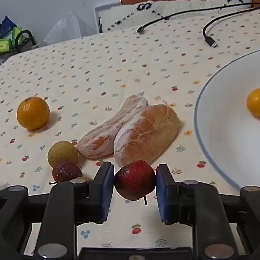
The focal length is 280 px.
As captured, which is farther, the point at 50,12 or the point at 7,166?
the point at 50,12

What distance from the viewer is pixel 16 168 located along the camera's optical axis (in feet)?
0.906

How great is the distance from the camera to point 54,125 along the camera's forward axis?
320 millimetres

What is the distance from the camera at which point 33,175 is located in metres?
0.261

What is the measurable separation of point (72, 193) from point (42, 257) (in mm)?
34

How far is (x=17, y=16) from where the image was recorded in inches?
70.38

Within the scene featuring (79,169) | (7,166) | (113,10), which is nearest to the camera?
(79,169)

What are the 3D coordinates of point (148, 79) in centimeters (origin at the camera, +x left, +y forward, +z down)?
(-2.3, 34.4, -6.1)

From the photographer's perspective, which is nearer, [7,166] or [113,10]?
[7,166]

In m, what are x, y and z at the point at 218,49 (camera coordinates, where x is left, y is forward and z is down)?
(-0.121, 0.362, -0.108)

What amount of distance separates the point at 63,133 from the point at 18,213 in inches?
8.98

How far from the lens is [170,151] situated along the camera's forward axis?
0.786 ft

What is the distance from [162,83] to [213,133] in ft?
0.456

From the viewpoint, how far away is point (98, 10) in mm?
1679

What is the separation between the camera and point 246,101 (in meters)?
0.239

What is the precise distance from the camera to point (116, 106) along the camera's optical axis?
315mm

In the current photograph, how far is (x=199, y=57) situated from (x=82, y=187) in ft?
0.989
